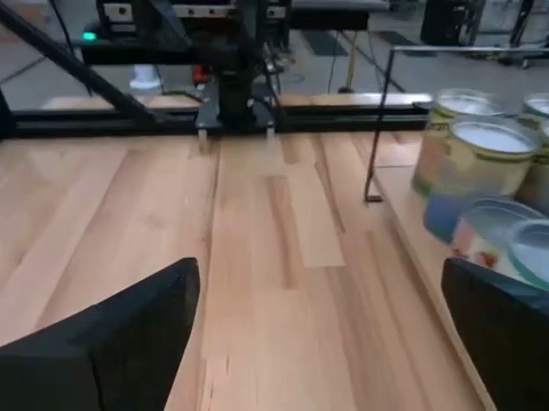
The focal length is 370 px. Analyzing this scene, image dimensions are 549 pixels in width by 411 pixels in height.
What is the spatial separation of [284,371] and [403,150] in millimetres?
410

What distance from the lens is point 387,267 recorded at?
1.212ft

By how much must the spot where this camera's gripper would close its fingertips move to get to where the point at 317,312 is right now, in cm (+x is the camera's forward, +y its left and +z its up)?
(21.8, -2.3, -7.5)

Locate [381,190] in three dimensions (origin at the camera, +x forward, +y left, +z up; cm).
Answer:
(41.5, -12.2, 1.8)

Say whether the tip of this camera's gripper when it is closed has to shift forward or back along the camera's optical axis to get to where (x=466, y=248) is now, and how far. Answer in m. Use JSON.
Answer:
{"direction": "forward", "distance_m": 0.165}

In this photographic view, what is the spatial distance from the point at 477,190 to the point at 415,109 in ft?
1.332

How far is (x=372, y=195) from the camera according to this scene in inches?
18.47

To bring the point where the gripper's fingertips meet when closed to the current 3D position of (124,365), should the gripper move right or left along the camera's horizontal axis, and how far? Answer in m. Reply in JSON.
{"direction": "left", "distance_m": 0.043}

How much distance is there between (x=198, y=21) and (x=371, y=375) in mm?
366

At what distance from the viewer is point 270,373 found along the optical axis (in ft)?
0.917

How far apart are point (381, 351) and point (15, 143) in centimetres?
59.0

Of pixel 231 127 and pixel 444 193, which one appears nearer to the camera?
pixel 444 193

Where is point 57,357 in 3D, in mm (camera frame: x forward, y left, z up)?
(54, 31, -22)

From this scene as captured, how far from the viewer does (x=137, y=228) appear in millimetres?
415

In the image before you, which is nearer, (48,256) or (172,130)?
(48,256)

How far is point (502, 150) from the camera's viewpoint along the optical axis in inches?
11.03

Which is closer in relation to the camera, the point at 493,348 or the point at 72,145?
the point at 493,348

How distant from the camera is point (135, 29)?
13.66 inches

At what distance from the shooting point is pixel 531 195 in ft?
1.022

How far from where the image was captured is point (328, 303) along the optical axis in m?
0.335

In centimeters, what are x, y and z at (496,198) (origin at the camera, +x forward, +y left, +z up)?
(28.8, -17.9, 0.6)

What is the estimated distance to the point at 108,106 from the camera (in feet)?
2.201

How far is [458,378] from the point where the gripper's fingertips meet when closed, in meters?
0.236

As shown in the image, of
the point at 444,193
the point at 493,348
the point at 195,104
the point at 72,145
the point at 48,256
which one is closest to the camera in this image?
the point at 493,348

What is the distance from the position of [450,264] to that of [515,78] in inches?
158.62

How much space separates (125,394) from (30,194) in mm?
484

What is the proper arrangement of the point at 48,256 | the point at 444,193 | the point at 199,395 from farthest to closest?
the point at 48,256
the point at 444,193
the point at 199,395
